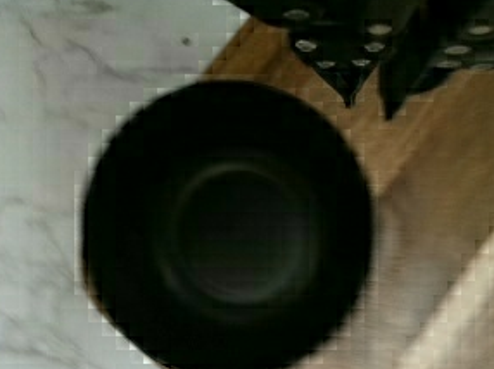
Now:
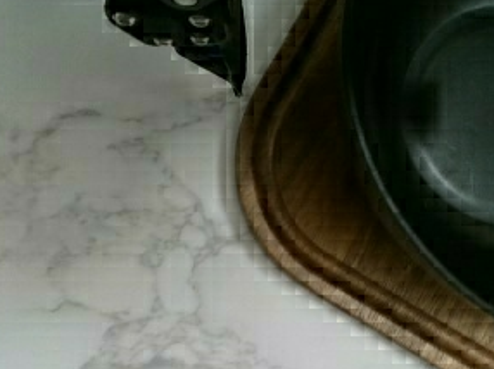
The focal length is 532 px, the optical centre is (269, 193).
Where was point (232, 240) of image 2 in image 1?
[77, 283]
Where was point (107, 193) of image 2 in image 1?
[18, 246]
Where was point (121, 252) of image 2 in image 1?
[18, 280]
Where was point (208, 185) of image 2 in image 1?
[71, 249]
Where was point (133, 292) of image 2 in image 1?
[19, 303]
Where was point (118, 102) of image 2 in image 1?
[35, 196]
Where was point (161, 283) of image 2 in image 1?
[34, 301]
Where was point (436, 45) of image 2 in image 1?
[203, 189]
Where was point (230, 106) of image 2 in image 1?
hidden
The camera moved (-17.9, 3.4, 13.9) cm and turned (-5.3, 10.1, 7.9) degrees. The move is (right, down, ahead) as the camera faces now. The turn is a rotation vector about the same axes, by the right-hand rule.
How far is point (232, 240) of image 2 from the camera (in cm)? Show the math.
Match in image 1: (77, 283)
Lens distortion: small
Corrected for the turn = (77, 283) rotated by (5.3, -10.1, -7.9) degrees = (-21, 272)
Disparity in x = -21 - 232 = -253 px
Pixels from centre = -21 - 269 = -290 px
Depth = (focal length * move right - pixels from centre * move ahead) / disparity = (532 * (-17.9) - (-290) * 13.9) / (-253) = (-9522.8 - (-4031)) / (-253) = -5491.8 / (-253) = 21.7 cm
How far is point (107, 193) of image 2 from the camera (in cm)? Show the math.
Match in image 1: (18, 246)
Lens distortion: small
Corrected for the turn = (18, 246) rotated by (5.3, -10.1, -7.9) degrees = (-98, 244)
Disparity in x = -98 - 107 = -205 px
Pixels from centre = -98 - 269 = -367 px
Depth = (focal length * move right - pixels from centre * move ahead) / disparity = (532 * (-17.9) - (-367) * 13.9) / (-205) = (-9522.8 - (-5101.3)) / (-205) = -4421.5 / (-205) = 21.6 cm
